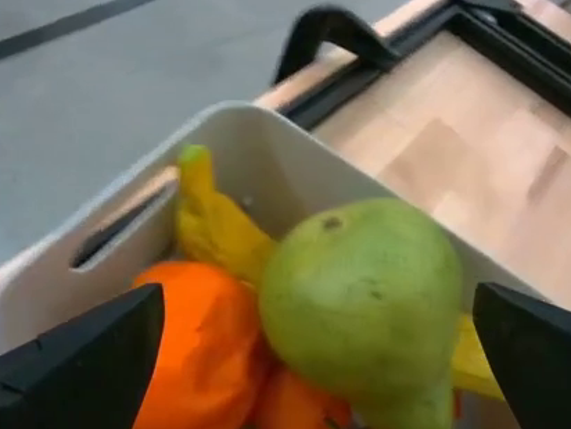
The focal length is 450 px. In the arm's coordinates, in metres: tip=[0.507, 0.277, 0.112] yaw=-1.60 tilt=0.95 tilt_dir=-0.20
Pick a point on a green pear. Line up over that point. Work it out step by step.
Green pear: at (363, 313)
Where the gripper would land: (277, 358)
Gap right in the image ≈ 0.022 m
Gap up in the image ≈ 0.009 m
Image right, in the arm's axes = (cos(yaw), sin(yaw)) = (cos(-1.60), sin(-1.60)) = (-0.029, -1.000)
Image up, in the arm's axes = (-sin(yaw), cos(yaw)) = (1.000, -0.029)
Move = gap right × image right + gap up × image up = 0.022 × (-0.029, -1.000) + 0.009 × (1.000, -0.029) = (0.008, -0.022) m
Goal = tip + move = (0.507, 0.277) + (0.008, -0.022) = (0.515, 0.255) m
Distance to move = √(0.008² + (-0.022)²) = 0.023 m
Lined up before the move (within 0.02 m)? 0.023 ≥ 0.02, so no
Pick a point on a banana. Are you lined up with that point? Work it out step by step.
Banana: at (212, 224)
Where the gripper would land: (277, 358)
Gap right in the image ≈ -0.026 m
Gap up in the image ≈ 0.060 m
Image right, in the arm's axes = (cos(yaw), sin(yaw)) = (cos(-1.60), sin(-1.60)) = (-0.029, -1.000)
Image up, in the arm's axes = (-sin(yaw), cos(yaw)) = (1.000, -0.029)
Move = gap right × image right + gap up × image up = -0.026 × (-0.029, -1.000) + 0.060 × (1.000, -0.029) = (0.061, 0.024) m
Goal = tip + move = (0.507, 0.277) + (0.061, 0.024) = (0.568, 0.301) m
Distance to move = √(0.061² + 0.024²) = 0.066 m
Lined up (within 0.02 m)? 0.066 ≥ 0.02, so no
